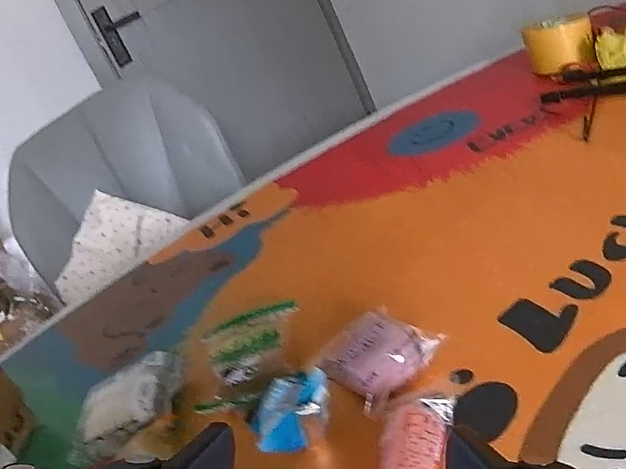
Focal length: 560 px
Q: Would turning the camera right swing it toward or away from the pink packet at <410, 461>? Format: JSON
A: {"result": "toward"}
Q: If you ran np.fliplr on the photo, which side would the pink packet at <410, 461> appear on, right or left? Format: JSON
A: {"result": "left"}
